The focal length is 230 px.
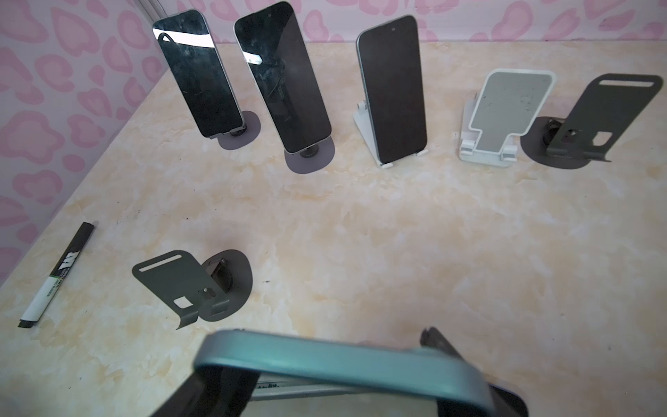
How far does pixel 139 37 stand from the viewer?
57.0 centimetres

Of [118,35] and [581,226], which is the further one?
[118,35]

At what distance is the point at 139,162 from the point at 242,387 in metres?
0.50

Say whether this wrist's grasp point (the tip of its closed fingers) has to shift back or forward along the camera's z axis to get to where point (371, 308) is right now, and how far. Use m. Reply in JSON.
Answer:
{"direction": "forward", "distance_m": 0.173}

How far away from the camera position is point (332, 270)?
293 mm

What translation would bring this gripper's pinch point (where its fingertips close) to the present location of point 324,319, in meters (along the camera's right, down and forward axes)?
(-0.007, 0.068, 0.175)

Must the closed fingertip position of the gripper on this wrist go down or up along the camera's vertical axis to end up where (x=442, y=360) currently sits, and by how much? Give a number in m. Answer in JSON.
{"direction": "up", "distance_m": 0.019}

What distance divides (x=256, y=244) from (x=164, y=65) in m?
0.63

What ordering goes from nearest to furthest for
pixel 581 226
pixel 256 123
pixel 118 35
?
pixel 581 226, pixel 256 123, pixel 118 35

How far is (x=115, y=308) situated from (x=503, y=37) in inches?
30.09

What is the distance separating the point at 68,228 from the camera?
0.39 m

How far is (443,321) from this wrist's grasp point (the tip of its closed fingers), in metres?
0.21

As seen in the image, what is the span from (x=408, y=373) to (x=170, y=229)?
40.8 cm

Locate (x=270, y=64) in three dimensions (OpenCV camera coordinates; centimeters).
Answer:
(-7.1, -15.7, 27.1)

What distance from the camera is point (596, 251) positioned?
256mm

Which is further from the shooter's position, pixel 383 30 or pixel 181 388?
pixel 383 30

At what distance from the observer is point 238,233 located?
0.34 metres

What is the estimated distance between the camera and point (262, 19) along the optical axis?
253 millimetres

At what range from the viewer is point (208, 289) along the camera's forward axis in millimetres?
255

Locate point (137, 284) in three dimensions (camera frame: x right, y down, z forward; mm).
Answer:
(-272, 98, 329)

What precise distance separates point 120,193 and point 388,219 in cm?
46.0

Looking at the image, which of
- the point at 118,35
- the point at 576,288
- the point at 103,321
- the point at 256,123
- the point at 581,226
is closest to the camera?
the point at 576,288

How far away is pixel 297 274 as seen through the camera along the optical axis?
0.30m

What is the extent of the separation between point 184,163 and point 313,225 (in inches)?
10.73

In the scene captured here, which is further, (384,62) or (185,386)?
(384,62)

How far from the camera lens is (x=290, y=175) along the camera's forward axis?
1.207ft

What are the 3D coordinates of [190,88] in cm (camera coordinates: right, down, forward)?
(-20.5, -16.5, 34.0)
